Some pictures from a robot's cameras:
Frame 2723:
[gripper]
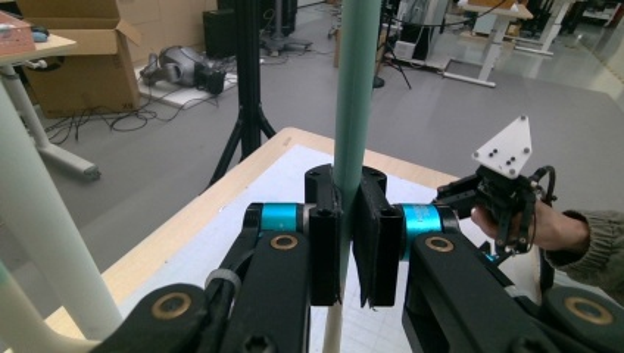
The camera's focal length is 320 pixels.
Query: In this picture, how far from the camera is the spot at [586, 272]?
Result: Roughly 0.39 m.
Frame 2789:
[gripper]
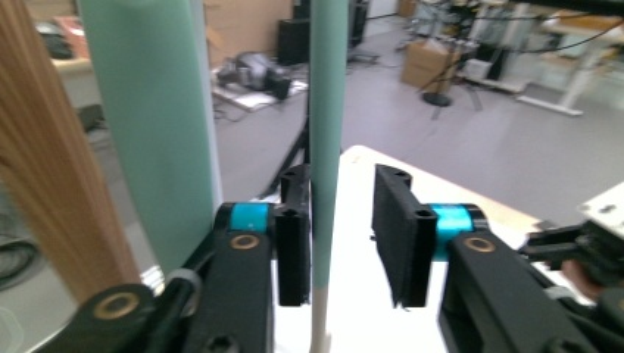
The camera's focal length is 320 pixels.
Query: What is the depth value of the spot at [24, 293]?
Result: Roughly 1.08 m.
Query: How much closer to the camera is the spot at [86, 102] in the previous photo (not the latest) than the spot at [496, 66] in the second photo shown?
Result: 1.18 m.
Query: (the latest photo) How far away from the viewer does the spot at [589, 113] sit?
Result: Roughly 2.88 m.
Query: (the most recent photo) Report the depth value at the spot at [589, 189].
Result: Roughly 1.88 m.
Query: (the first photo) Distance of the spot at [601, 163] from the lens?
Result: Roughly 2.05 m.
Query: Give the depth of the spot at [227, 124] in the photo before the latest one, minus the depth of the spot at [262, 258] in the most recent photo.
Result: 2.03 m.
